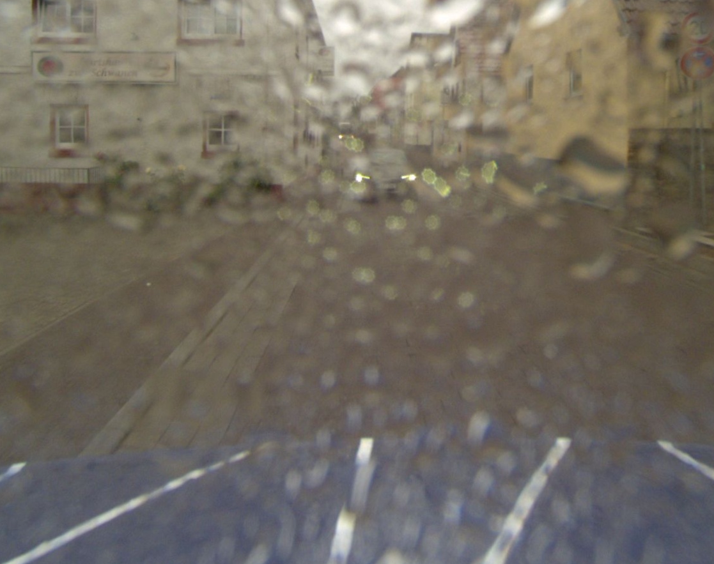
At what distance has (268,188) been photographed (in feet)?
46.4

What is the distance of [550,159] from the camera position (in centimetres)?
1591

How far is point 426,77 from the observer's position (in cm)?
5086

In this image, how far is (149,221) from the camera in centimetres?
1303

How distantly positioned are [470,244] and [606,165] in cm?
488

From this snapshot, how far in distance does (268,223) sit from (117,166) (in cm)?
510

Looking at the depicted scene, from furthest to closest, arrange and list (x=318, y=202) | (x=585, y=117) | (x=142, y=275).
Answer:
(x=318, y=202)
(x=585, y=117)
(x=142, y=275)

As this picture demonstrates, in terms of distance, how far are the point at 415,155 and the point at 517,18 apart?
33074mm

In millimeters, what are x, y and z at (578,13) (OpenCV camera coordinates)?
(5456, -6513, 13114)

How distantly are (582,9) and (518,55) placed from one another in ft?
16.5

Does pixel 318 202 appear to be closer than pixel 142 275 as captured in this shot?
No

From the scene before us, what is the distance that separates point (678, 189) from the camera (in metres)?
10.8

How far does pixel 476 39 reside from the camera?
1130 inches

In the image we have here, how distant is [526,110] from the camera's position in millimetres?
17452

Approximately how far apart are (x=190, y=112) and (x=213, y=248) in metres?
6.30

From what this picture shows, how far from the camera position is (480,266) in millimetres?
8345

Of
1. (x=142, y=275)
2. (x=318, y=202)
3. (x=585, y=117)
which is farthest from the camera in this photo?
(x=318, y=202)

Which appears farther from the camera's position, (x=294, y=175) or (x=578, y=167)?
(x=294, y=175)

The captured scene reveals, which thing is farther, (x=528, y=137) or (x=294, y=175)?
(x=528, y=137)

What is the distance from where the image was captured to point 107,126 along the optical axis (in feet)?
46.1

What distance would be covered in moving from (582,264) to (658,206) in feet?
13.2

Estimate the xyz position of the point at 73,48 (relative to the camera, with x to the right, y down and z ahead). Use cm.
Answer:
(-700, -571, 1360)

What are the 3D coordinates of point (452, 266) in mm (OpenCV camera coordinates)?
(1369, -263, 8355)
